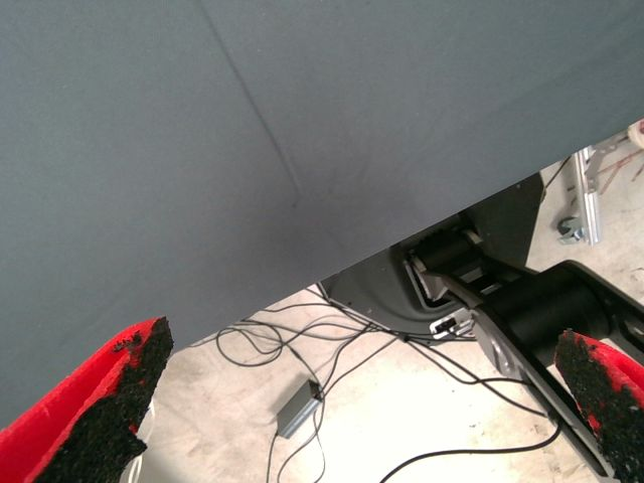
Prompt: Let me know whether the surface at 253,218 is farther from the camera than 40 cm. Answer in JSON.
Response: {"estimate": false}

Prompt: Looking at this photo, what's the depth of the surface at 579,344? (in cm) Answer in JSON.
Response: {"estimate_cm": 8.9}

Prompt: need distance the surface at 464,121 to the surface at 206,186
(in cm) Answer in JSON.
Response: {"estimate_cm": 19.6}

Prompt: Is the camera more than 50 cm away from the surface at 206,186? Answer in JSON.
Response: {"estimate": false}

